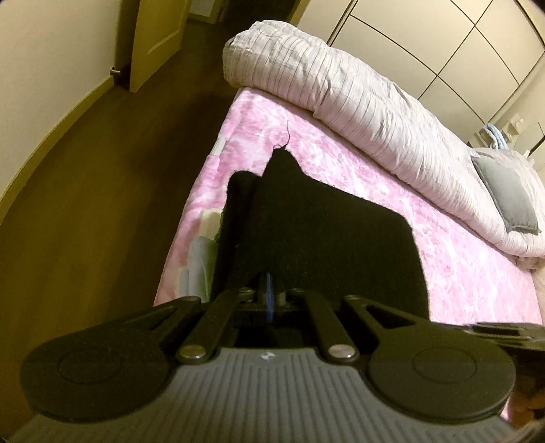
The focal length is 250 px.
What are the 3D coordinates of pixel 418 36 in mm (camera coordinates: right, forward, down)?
(1102, 1250, -1324)

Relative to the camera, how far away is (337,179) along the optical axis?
20.15 inches

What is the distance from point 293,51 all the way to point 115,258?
0.819 metres

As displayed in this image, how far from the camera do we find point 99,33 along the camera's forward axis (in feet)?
2.389

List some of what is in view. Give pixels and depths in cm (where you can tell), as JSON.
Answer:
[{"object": "rolled grey-white striped duvet", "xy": [358, 89], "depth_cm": 51.7}, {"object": "black garment", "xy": [317, 232]}, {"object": "grey cushion", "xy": [508, 198]}, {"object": "pink rose-patterned bed cover", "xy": [358, 177], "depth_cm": 55.5}]

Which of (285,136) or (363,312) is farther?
(285,136)

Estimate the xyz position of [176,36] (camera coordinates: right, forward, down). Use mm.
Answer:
(-610, 1311, -1223)

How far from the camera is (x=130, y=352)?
5.4 centimetres

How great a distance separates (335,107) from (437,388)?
0.578 meters

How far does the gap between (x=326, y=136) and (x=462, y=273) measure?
20.43 inches

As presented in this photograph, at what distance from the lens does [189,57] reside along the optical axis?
4.983 feet

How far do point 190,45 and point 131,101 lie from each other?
0.936 meters

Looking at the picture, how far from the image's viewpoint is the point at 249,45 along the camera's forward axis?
19.62 inches

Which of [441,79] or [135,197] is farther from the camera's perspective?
[441,79]

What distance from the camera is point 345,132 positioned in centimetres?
56.7

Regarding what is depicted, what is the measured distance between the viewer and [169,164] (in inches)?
39.92

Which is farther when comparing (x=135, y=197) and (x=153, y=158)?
(x=153, y=158)

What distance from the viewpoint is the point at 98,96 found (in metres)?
1.003
